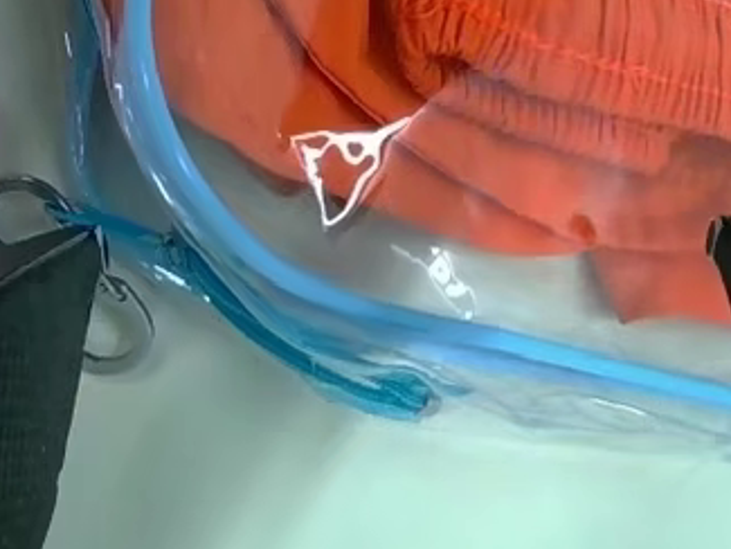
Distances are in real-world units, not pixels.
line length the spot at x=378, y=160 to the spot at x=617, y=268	6.3 centimeters
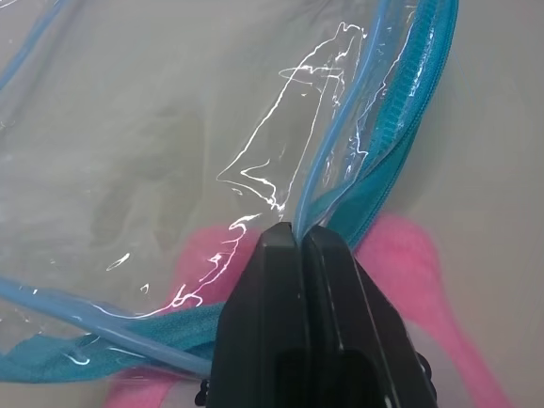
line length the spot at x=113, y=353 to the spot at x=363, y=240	7.3 centimeters
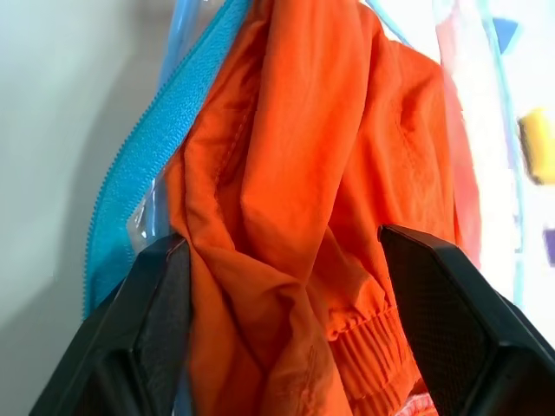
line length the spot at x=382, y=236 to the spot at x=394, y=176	4.7 centimeters
